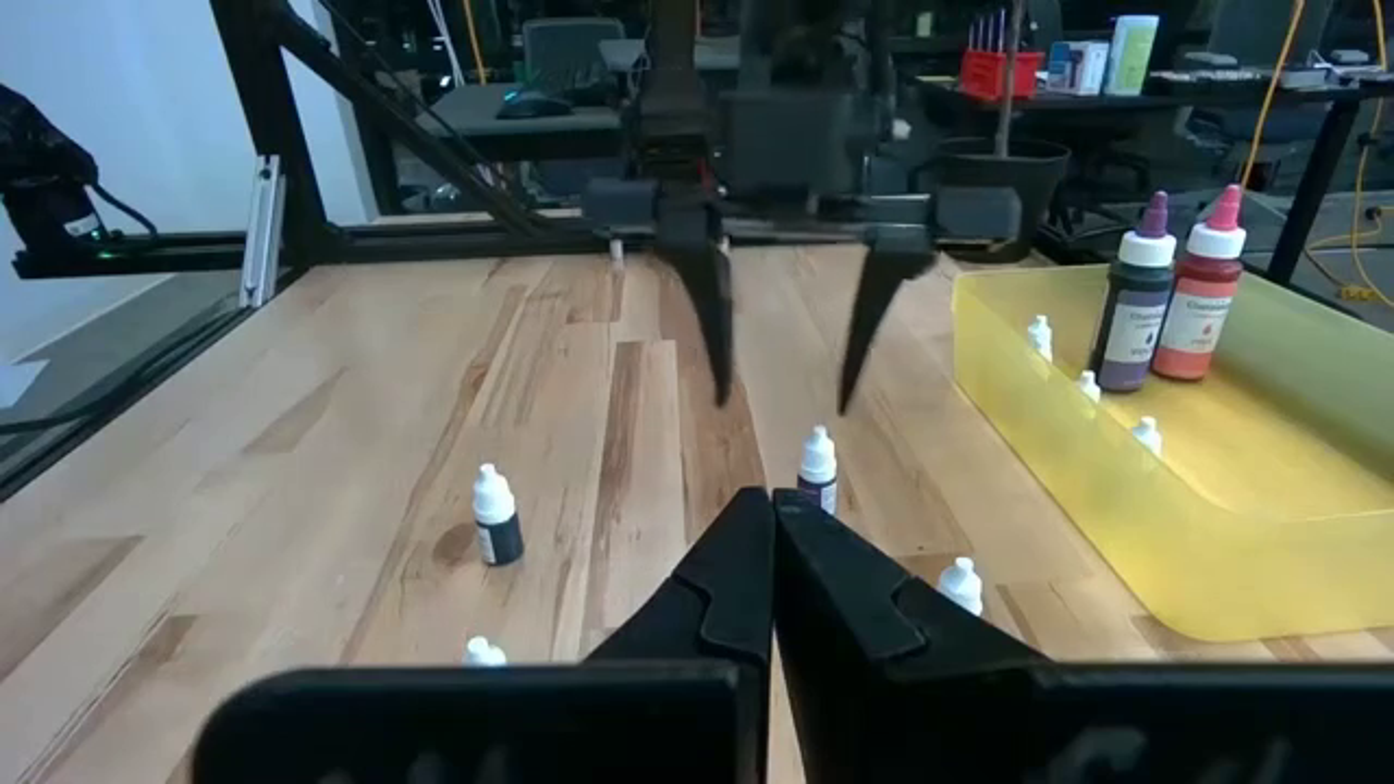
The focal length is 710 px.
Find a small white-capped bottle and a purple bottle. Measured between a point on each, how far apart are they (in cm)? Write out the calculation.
Small white-capped bottle: at (820, 449), depth ≈ 33.2 cm
Purple bottle: at (1140, 273), depth ≈ 41.3 cm
Difference across the image ≈ 22.4 cm
Depth difference = 41.3 - 33.2 = 8.1 cm
Straight-line distance = √(difference across the image² + depth difference²) = √(22.4² + 8.1²) = 23.8 cm
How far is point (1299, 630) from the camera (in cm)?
27.1
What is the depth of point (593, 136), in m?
1.020
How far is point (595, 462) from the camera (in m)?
0.395
